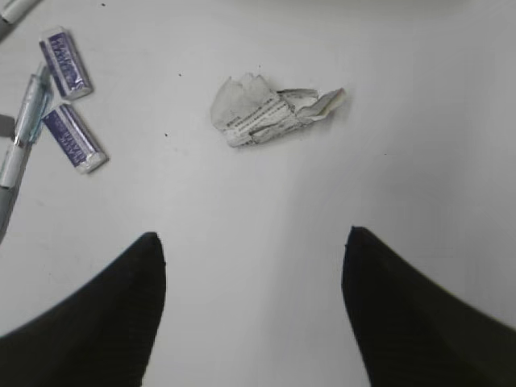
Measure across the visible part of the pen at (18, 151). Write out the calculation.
Actual span ≈ 1.5 cm
Edges: (8, 148), (28, 155)
Span in the image = sqrt((28 - 8)^2 + (155 - 148)^2) = 21 px
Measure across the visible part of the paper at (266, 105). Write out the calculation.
Actual span ≈ 9.5 cm
Edges: (211, 115), (345, 93)
Span in the image = sqrt((345 - 211)^2 + (115 - 93)^2) = 136 px
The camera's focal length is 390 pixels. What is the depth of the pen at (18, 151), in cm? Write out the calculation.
Distance from the camera = focal length * actual span / span in the image = 390 * 1.5 / 21 = 27.9 cm
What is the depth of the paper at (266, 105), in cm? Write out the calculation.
Distance from the camera = focal length * actual span / span in the image = 390 * 9.5 / 136 = 27.2 cm
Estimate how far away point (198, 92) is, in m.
0.29
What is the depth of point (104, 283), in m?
0.09
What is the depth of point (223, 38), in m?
0.28
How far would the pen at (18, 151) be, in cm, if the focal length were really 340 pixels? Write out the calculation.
Distance from the camera = focal length * actual span / span in the image = 340 * 1.5 / 21 = 24.3 cm
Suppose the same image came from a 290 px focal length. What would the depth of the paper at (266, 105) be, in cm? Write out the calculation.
Distance from the camera = focal length * actual span / span in the image = 290 * 9.5 / 136 = 20.3 cm
